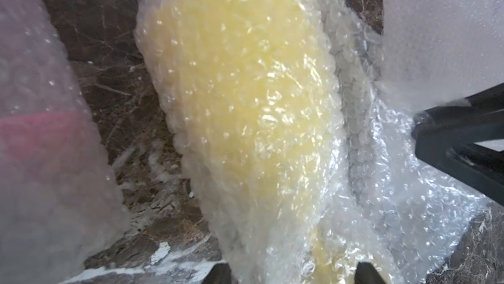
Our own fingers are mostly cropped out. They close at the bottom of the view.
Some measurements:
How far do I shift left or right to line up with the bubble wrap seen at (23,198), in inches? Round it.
3 to the left

